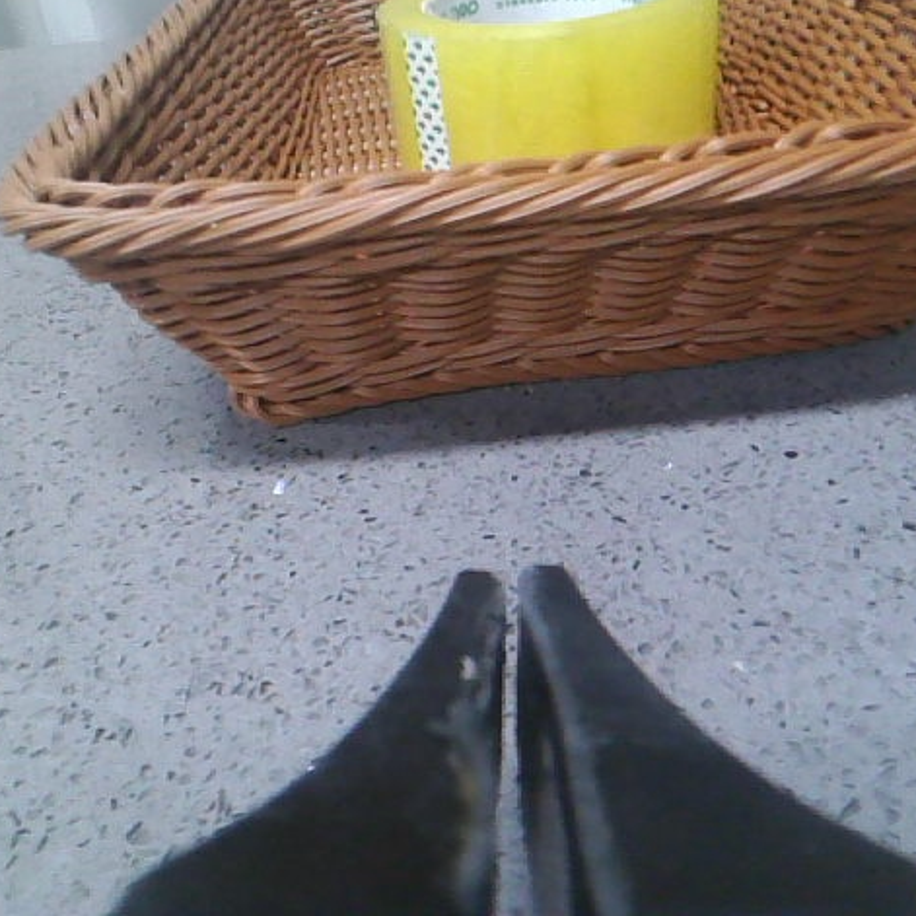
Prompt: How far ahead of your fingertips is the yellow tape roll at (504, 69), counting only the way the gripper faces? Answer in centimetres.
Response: 19.2 cm

